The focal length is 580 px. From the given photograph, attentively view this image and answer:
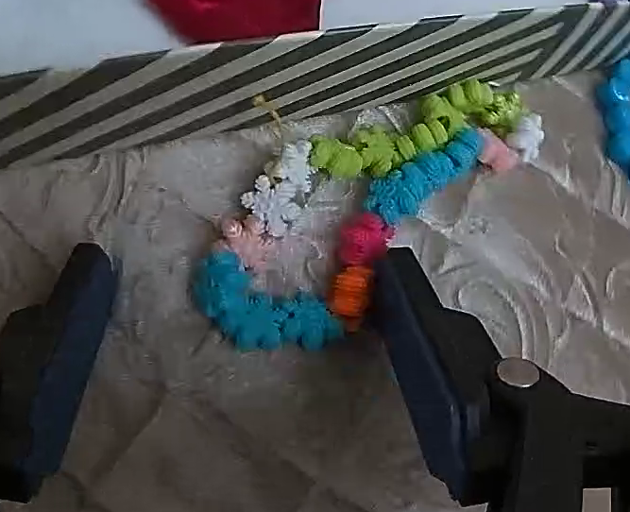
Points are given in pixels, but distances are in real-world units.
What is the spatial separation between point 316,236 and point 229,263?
0.071 feet

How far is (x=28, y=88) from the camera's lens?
0.094 m

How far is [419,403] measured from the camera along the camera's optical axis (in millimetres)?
94

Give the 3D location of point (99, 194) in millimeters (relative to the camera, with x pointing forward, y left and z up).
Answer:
(124, 48, 13)

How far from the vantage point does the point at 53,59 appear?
130mm

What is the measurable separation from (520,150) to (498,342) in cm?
5.0

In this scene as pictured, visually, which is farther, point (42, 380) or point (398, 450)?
point (398, 450)

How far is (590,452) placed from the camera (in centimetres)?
7.5

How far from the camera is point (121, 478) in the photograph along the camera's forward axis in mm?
105

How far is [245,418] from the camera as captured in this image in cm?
11.4

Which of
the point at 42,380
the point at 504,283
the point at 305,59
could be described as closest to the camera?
the point at 42,380

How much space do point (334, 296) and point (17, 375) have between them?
0.066 meters

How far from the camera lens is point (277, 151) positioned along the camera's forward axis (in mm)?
134

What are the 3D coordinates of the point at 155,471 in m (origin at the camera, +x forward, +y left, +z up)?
(0.107, 0.030, -0.044)

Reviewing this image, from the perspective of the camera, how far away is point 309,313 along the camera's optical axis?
0.119 meters

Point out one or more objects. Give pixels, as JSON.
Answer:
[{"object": "multicolored bracelet", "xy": [346, 213]}]

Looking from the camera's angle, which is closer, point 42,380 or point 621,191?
point 42,380
